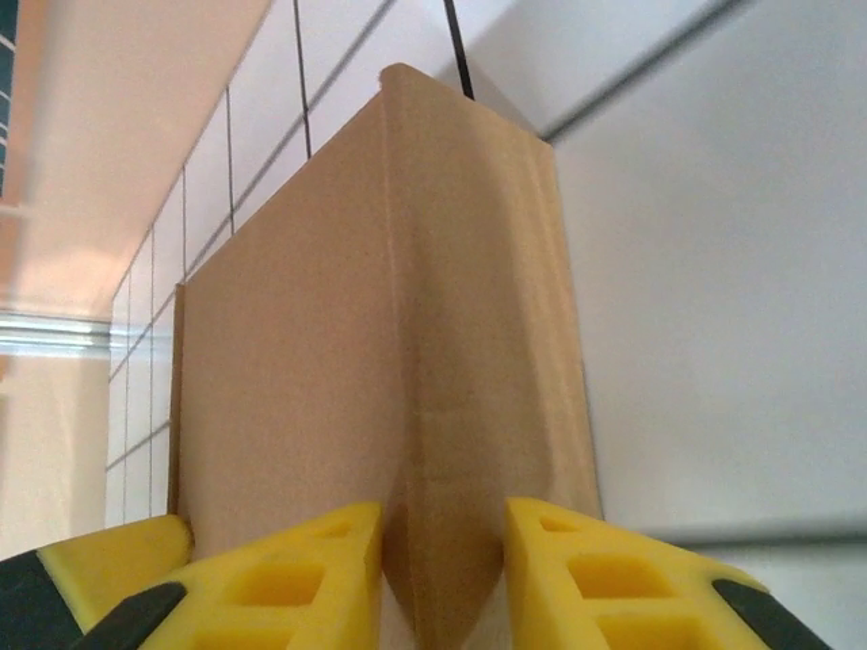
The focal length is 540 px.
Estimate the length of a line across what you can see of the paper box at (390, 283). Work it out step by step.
Actual span ≈ 9.7 cm
Endpoints: (390, 67), (390, 588)
Apparent span = 588 − 67 = 521 px
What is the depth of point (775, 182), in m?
0.097
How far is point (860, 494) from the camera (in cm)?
8.4
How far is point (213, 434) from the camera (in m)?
0.176
